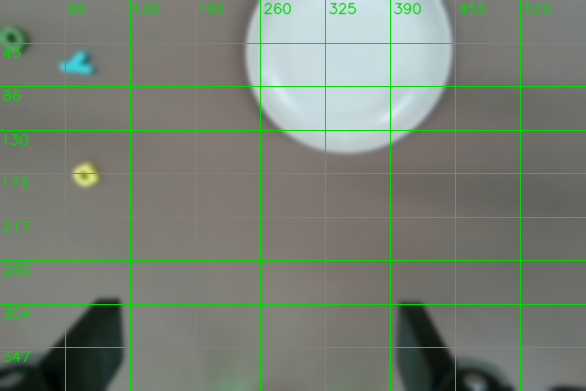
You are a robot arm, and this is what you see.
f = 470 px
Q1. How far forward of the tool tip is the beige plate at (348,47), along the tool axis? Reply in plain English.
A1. The approach-axis offset between the TCP and the beige plate at (348,47) is 32.3 centimetres.

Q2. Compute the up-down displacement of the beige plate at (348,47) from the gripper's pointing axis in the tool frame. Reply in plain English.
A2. The TCP, moving up or down in the tool frame to center on the beige plate at (348,47), needs to go 11.7 centimetres up.

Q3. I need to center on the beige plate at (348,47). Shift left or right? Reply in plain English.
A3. To reach the beige plate at (348,47), the hand has to go right.

